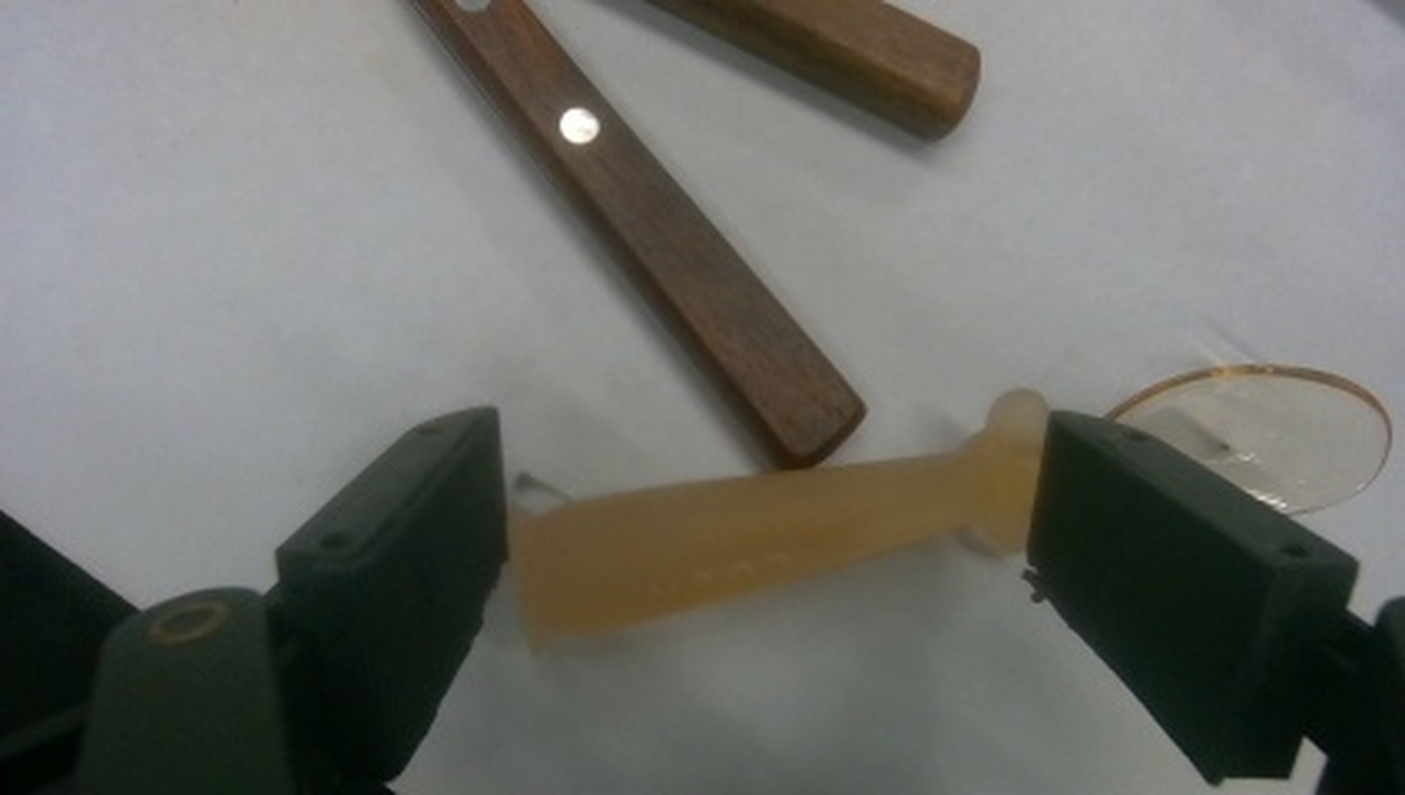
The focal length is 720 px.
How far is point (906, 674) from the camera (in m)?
0.114
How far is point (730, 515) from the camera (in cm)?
10.5
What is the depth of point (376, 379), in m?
0.110
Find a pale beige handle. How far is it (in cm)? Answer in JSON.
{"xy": [637, 554], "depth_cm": 9.8}
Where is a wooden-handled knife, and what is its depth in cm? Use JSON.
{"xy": [783, 385], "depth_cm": 10.8}
